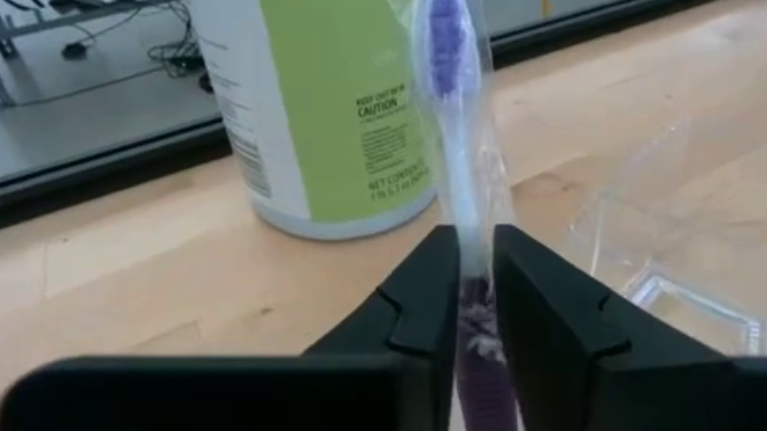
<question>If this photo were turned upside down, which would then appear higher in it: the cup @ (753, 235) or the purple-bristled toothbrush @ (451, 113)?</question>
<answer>the cup</answer>
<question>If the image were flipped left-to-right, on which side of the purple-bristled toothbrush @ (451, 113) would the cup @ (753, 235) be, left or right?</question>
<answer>left</answer>
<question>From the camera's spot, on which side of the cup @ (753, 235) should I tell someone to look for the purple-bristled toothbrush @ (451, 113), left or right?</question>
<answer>left</answer>
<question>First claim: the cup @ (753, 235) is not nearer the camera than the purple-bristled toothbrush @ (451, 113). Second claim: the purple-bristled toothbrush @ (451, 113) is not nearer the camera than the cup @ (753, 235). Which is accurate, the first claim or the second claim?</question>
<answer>the first claim</answer>
